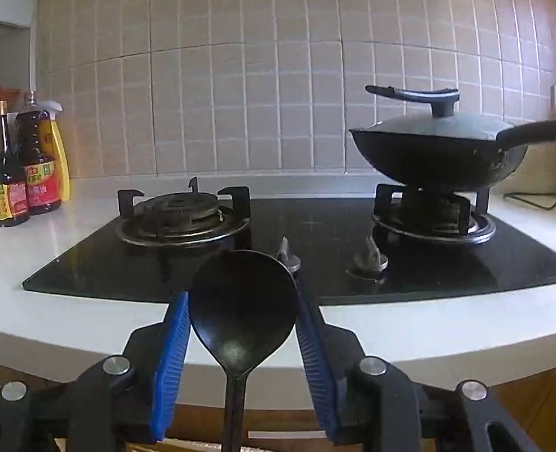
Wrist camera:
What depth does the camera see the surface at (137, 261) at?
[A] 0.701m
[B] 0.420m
B

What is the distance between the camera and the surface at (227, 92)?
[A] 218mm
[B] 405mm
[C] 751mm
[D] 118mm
C

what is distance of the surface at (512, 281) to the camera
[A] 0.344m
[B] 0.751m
A

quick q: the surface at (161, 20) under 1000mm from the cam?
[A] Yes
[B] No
A

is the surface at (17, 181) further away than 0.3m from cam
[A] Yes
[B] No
A

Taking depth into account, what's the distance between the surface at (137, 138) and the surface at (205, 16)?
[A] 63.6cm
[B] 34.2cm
B

